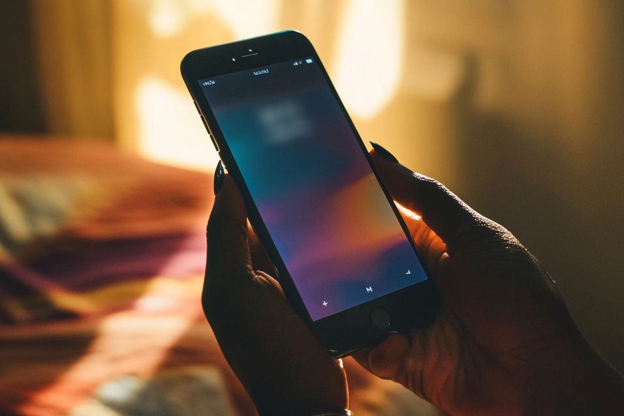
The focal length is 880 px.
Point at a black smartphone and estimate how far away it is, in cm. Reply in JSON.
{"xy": [310, 190], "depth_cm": 35.2}
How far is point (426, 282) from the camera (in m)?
0.353
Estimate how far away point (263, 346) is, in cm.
31.9
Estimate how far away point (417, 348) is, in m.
0.344
